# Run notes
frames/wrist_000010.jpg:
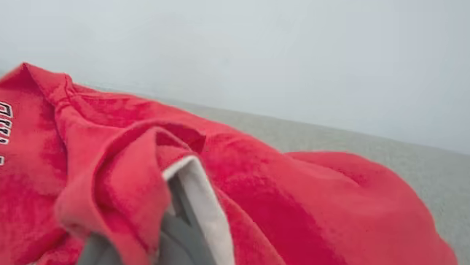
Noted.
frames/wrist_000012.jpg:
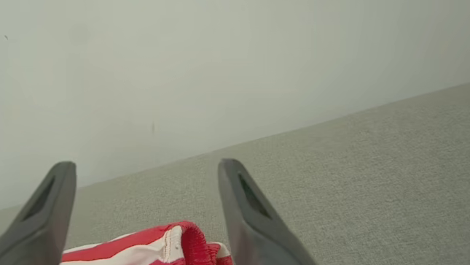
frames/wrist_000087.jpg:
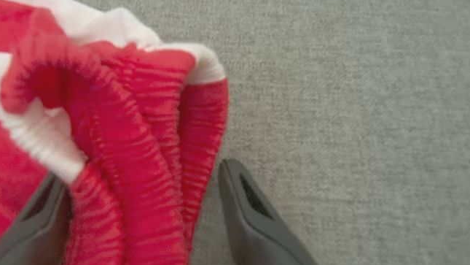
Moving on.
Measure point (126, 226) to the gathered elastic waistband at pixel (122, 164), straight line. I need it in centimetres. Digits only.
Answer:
1.5
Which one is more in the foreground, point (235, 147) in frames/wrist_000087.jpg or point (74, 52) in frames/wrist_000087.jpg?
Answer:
point (74, 52) in frames/wrist_000087.jpg
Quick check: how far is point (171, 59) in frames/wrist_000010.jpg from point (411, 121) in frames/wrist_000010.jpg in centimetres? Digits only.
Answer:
35.0
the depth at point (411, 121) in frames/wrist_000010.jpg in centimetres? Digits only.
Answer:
53.7
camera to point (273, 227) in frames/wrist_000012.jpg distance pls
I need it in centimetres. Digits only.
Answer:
8.4
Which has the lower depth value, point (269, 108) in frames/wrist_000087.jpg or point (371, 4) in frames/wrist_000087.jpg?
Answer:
point (269, 108) in frames/wrist_000087.jpg
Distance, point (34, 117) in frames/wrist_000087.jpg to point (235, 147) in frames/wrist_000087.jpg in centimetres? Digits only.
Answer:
5.5
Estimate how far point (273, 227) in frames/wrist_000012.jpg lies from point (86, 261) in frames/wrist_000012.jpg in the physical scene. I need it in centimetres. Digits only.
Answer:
24.2
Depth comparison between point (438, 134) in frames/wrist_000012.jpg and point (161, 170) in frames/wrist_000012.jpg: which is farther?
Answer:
point (161, 170) in frames/wrist_000012.jpg
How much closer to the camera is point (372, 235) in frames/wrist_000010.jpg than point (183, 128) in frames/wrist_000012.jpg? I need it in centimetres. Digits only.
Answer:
45.7
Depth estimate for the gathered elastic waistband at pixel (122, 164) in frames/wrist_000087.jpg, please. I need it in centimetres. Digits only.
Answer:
8.2
